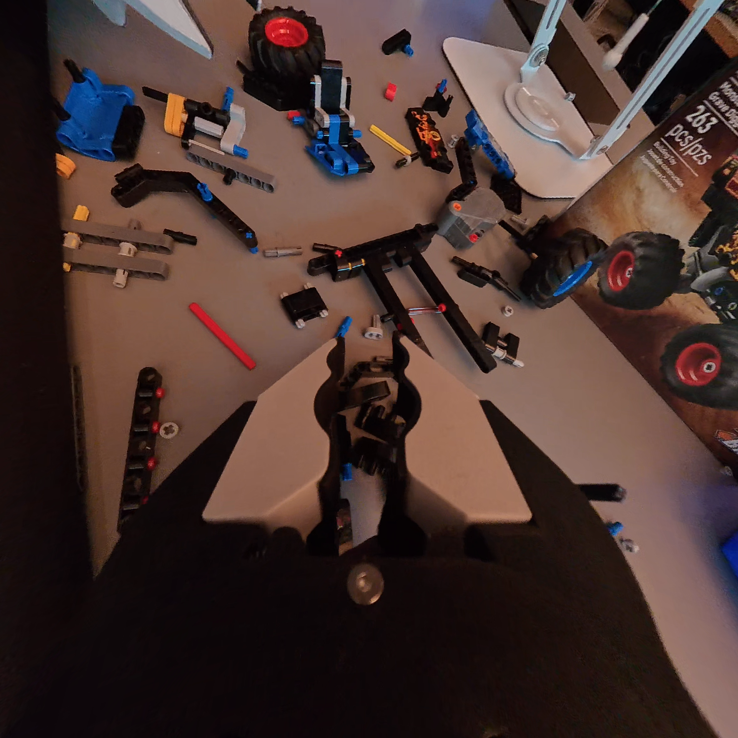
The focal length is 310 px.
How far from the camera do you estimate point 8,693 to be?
0.094m

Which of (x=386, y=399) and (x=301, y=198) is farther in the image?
(x=301, y=198)

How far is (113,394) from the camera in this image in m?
0.144

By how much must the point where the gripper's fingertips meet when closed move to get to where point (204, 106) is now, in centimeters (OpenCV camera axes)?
(-10.6, -15.3, 4.5)

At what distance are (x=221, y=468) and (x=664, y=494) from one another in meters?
0.297

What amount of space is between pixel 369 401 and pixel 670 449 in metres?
0.246

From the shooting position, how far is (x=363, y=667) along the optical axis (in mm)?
41

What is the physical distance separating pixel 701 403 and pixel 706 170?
0.165m

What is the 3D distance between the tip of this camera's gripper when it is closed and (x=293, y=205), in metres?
0.125

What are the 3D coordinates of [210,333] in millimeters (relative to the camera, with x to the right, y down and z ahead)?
(-85, -19, 167)

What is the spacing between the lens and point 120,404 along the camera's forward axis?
14.4 centimetres

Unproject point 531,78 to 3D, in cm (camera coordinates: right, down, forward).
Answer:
(19.2, -34.3, 36.6)

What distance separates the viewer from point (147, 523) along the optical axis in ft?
0.200

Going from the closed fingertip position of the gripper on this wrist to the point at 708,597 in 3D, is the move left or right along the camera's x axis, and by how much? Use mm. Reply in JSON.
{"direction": "right", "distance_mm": 223}

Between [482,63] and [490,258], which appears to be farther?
[482,63]

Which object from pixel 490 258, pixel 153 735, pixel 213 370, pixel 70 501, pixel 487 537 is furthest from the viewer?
pixel 490 258

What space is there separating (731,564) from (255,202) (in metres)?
0.405

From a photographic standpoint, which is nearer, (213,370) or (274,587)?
(274,587)

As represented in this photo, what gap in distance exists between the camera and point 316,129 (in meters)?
0.224

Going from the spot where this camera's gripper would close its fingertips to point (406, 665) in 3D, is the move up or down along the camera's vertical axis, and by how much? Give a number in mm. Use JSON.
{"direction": "down", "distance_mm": 54}

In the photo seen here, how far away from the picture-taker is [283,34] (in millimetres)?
232

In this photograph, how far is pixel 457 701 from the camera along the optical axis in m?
0.038

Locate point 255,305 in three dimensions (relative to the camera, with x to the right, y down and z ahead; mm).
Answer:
(-66, -37, 180)

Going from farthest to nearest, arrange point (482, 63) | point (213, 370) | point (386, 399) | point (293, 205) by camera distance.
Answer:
point (482, 63)
point (293, 205)
point (386, 399)
point (213, 370)

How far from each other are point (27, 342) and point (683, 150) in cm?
34.0

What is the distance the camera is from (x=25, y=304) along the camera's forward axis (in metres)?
0.130
